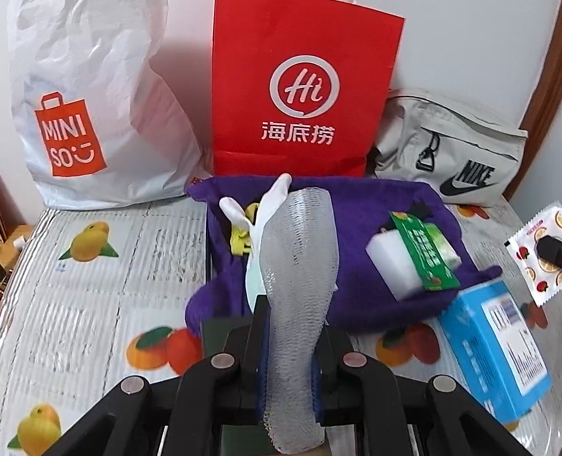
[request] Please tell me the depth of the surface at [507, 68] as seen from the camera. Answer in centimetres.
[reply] About 42.3 cm.
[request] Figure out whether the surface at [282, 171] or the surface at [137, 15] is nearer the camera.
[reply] The surface at [137, 15].
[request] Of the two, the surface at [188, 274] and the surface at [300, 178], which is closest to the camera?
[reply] The surface at [188, 274].
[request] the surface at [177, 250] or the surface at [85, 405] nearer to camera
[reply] The surface at [85, 405].
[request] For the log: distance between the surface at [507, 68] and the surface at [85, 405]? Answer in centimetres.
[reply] About 87.7 cm.
